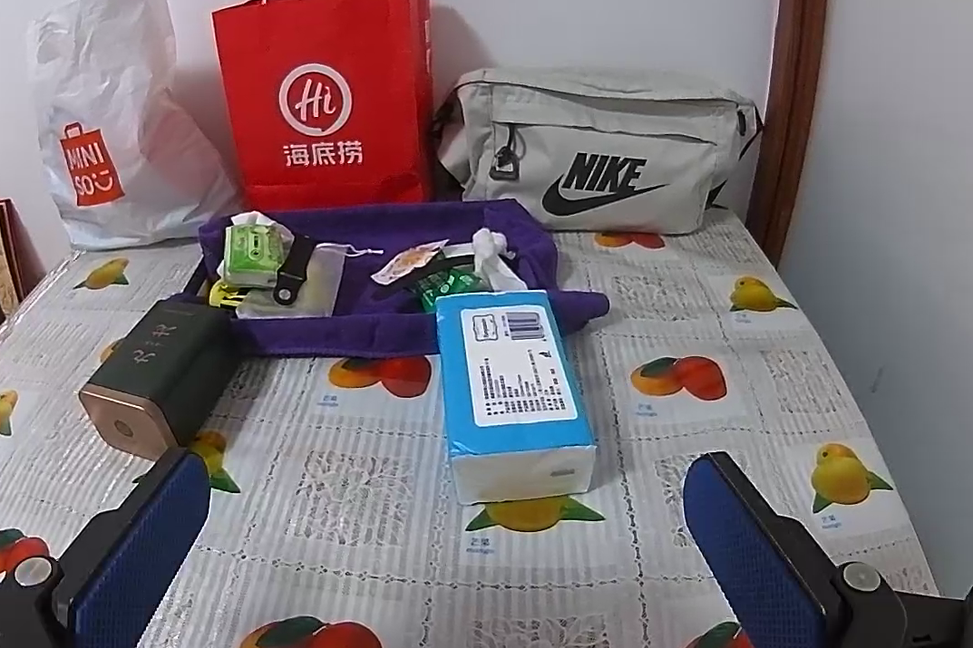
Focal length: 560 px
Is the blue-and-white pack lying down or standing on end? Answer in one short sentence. The blue-and-white pack is lying down.
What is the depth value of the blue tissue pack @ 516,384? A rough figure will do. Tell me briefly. About 36 cm from the camera.
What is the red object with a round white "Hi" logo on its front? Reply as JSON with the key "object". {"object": "paper bag"}
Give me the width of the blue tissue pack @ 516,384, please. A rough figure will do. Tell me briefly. Approximately 9 cm.
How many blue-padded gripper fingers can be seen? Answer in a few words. Two gripper fingers
